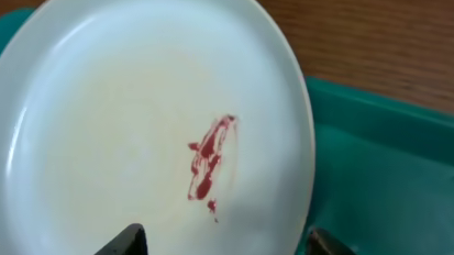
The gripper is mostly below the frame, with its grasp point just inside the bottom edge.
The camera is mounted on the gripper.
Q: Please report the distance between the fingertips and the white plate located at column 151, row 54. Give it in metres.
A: 0.123 metres
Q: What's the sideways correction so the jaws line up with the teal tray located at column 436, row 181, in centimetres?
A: right 8.7 centimetres
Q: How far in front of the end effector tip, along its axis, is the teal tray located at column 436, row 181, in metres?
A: 0.049 metres
